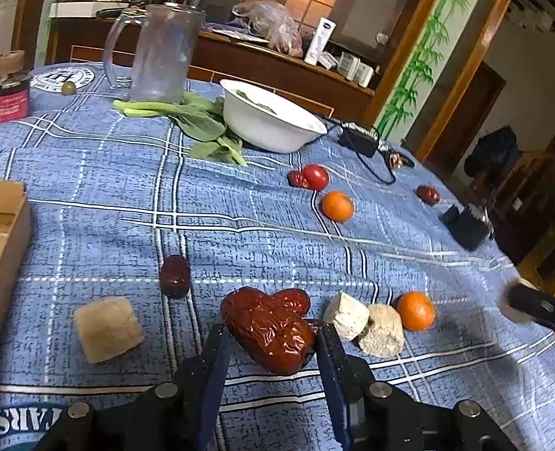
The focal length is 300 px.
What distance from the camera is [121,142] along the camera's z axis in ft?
0.902

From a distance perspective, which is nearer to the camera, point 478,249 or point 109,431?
point 109,431

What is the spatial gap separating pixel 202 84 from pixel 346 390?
0.571 m

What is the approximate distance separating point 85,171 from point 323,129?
0.296m

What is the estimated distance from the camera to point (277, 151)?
36.9 centimetres

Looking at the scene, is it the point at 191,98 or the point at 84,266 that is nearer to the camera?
the point at 84,266

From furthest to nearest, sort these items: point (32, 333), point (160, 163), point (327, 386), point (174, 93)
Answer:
point (174, 93)
point (160, 163)
point (32, 333)
point (327, 386)

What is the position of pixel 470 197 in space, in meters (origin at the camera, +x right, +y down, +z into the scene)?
(2.179, -0.361, 2.906)

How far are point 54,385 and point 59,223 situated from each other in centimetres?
10.7

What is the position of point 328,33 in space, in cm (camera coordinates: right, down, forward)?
(15.7, -60.1, 79.0)

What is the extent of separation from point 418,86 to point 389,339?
3.706 ft

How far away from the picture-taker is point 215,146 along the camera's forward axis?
0.331 metres

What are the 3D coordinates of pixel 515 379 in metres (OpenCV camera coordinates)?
(0.252, 0.152, 0.210)

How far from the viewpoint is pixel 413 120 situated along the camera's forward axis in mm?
1081

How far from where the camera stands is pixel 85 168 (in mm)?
216

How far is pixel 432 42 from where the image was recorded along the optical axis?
34.52 inches

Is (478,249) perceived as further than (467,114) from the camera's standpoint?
No

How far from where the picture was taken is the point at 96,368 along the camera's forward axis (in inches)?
4.61

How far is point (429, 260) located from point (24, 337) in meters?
0.381

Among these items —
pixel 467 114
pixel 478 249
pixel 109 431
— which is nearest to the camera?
pixel 109 431

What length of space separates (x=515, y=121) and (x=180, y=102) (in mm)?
5570

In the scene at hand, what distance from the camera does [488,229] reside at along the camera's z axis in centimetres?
38.3

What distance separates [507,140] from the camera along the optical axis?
90.41 inches
